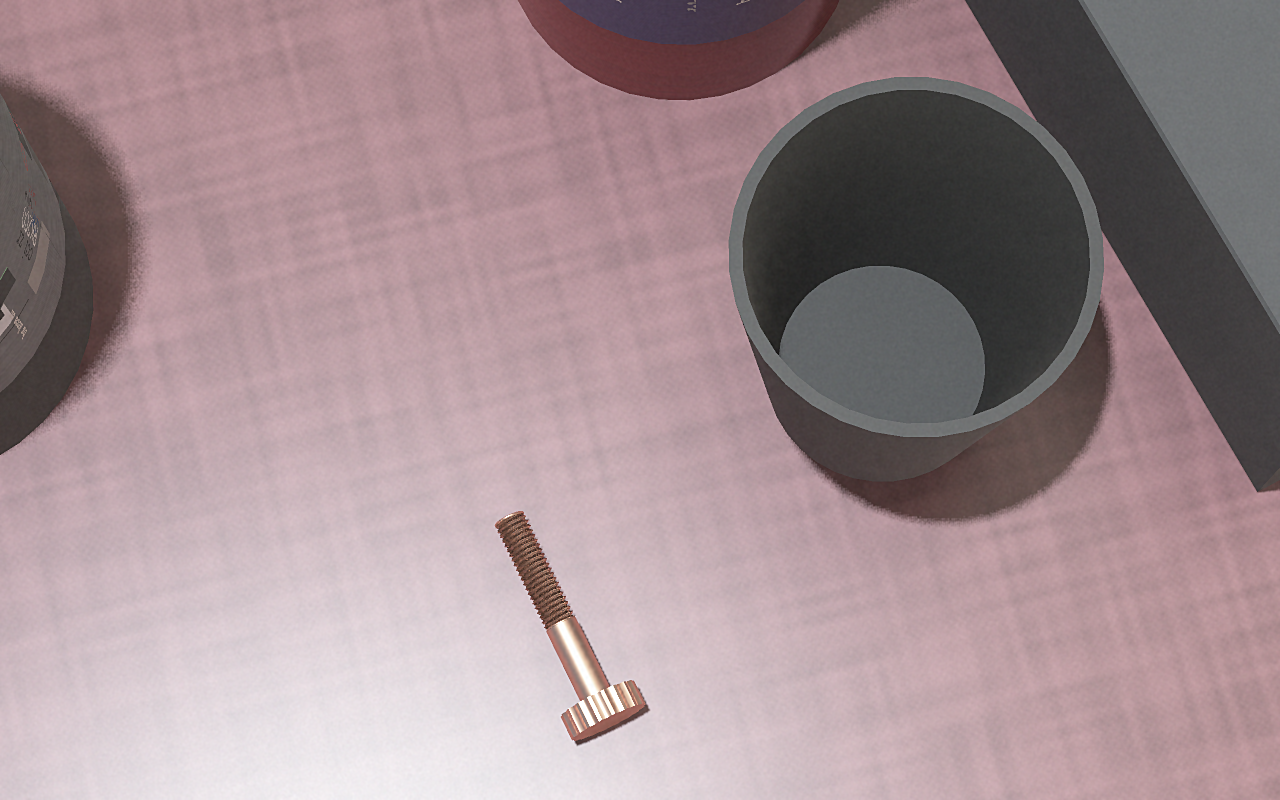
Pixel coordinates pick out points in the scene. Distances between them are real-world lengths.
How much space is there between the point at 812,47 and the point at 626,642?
0.16 m

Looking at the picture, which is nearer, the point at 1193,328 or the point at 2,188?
the point at 2,188

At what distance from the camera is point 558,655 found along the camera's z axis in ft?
2.43

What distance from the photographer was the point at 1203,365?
752mm

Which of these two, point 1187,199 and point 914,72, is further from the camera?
point 914,72

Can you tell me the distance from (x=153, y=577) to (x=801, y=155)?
0.19 m

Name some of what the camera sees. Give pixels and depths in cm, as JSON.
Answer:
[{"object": "bolt", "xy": [567, 638], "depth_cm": 74.0}]

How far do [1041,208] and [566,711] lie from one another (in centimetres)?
16.0

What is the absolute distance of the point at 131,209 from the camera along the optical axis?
77.8 centimetres

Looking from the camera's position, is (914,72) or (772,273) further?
(914,72)

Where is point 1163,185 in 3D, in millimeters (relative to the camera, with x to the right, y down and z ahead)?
(118, -48, 714)

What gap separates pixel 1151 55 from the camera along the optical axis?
70.3cm

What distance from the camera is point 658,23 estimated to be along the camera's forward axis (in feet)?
2.41

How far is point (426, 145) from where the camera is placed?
782 millimetres

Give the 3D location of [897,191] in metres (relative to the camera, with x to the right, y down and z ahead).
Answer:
(0.060, -0.048, 0.731)

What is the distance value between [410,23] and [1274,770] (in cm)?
27.9

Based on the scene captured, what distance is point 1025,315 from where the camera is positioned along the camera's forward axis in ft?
2.39

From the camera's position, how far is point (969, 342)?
0.77m
